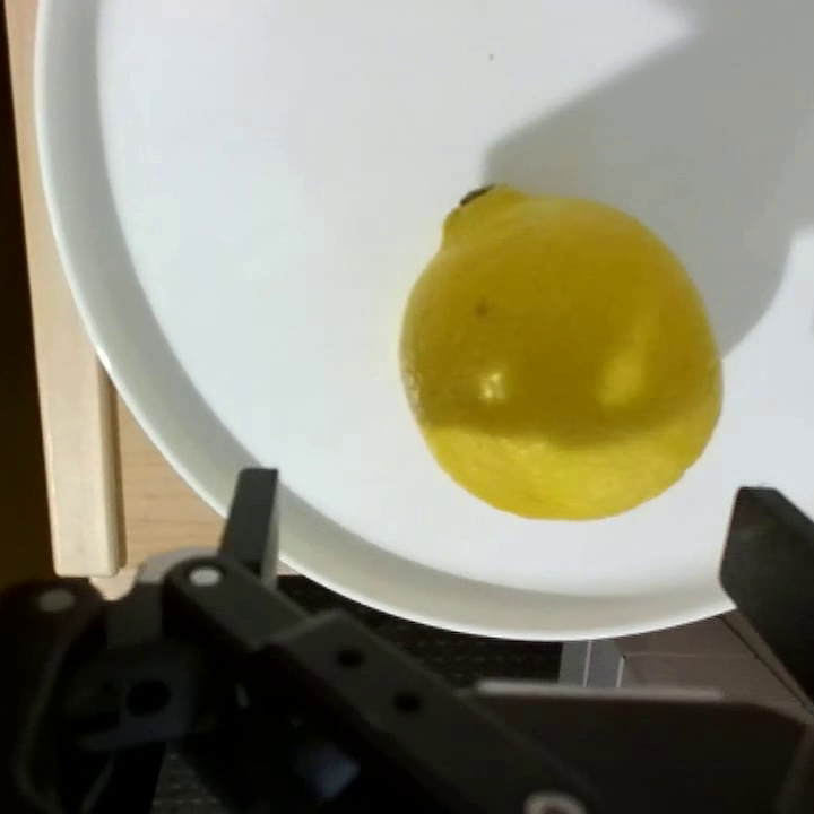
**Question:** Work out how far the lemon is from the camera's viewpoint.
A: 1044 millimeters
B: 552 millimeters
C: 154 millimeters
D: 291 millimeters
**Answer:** C

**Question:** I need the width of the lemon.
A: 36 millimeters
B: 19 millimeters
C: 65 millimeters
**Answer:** C

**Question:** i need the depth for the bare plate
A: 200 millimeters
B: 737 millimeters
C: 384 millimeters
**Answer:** A

